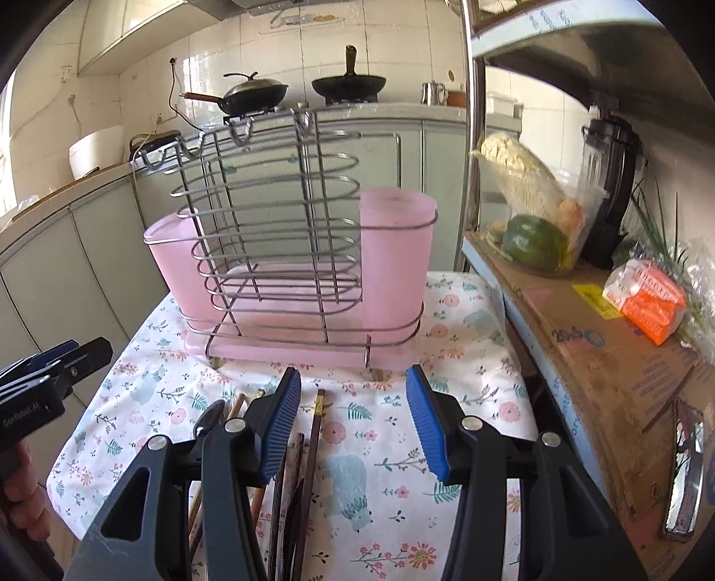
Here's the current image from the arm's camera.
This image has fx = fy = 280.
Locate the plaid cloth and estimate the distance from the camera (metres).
I'd need a view that shows the plaid cloth, and this one doesn't.
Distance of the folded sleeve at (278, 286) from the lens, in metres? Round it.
The camera can't see the folded sleeve from here.
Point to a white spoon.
I can't find the white spoon in this picture.
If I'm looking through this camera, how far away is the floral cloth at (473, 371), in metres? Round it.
0.26 m
